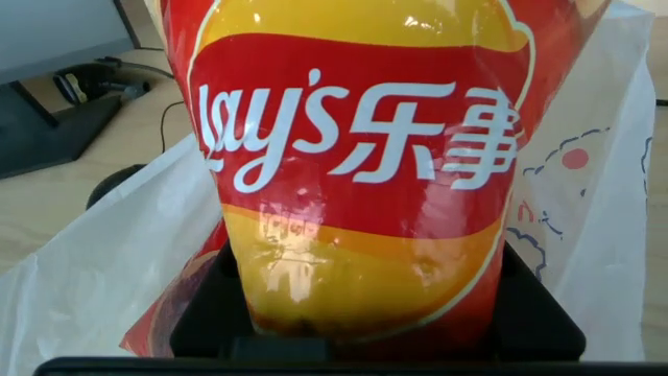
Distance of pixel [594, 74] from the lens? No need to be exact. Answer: Depth: 0.31 m.
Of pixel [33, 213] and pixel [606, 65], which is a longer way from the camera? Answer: Pixel [33, 213] sits farther back.
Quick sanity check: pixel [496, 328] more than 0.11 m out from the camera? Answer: no
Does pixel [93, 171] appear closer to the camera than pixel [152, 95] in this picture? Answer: yes
